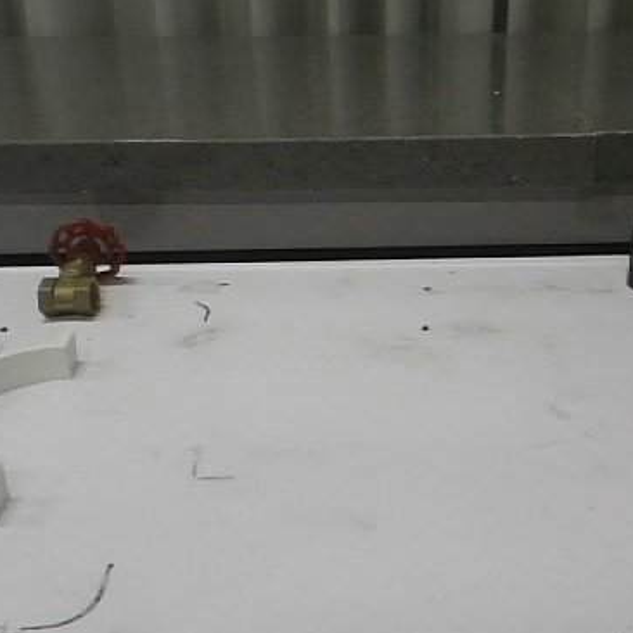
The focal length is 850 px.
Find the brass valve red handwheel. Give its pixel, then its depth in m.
(85, 249), 0.600 m
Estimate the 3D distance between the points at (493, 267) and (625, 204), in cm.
11.4
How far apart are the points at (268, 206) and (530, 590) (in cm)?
40.0
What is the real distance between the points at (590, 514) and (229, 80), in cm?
110.7
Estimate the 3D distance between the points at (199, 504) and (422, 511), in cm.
10.1
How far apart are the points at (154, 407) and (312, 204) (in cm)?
24.5
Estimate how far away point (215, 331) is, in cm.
55.3
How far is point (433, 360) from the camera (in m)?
0.51
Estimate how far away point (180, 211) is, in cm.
65.0
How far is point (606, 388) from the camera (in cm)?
47.8
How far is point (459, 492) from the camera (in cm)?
39.2
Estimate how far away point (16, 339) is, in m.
0.54
